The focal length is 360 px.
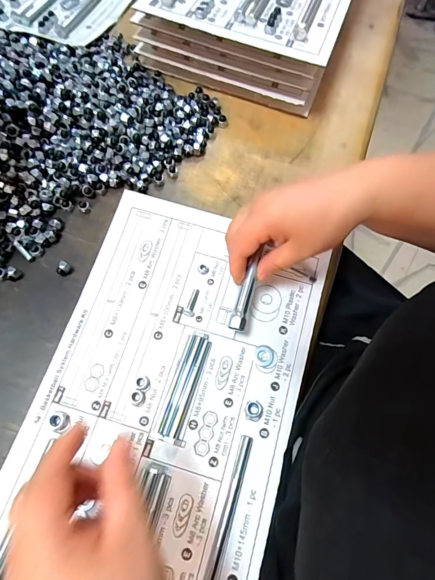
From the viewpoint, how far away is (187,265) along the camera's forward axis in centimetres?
38.2

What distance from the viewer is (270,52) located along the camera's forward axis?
0.410 meters

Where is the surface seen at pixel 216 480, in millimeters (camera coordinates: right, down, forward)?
(-1, 170, 319)

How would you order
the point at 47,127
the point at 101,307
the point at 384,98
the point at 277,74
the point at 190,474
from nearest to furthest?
the point at 190,474 → the point at 101,307 → the point at 47,127 → the point at 277,74 → the point at 384,98

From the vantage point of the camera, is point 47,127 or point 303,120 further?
point 303,120

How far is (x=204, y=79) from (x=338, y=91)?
192 millimetres

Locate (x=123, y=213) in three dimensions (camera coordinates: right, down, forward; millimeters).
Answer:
(-105, -86, 398)

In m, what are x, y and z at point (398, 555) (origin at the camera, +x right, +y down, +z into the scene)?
(0.079, 0.116, 0.156)

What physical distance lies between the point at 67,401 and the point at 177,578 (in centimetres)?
17.7

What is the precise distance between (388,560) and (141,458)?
22.4 centimetres

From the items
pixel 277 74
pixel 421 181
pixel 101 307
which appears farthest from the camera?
pixel 277 74

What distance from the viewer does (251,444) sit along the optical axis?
32.8 cm

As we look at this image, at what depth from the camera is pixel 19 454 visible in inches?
12.62

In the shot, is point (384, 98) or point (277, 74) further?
point (384, 98)

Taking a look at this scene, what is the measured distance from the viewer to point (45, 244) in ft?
1.291

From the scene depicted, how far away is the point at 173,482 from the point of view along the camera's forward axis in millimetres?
318

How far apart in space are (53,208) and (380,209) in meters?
0.342

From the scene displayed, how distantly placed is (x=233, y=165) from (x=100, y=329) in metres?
0.261

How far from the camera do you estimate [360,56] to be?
0.532 metres

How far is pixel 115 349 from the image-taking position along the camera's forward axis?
355 mm

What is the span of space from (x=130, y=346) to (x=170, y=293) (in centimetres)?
6.7

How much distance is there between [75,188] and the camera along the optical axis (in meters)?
0.414

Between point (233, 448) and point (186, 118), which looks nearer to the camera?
point (233, 448)
